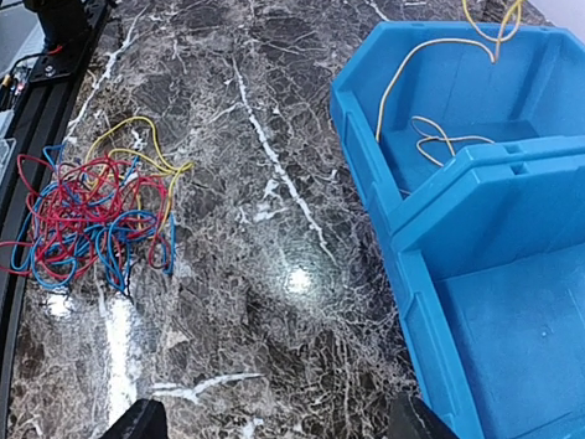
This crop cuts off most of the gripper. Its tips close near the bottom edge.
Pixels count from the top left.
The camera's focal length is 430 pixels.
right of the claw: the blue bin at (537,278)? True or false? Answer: true
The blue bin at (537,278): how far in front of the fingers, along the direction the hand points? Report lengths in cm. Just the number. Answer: 17.2
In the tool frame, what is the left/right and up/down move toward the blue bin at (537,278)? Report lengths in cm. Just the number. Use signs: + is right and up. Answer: [20.3, -8.7]
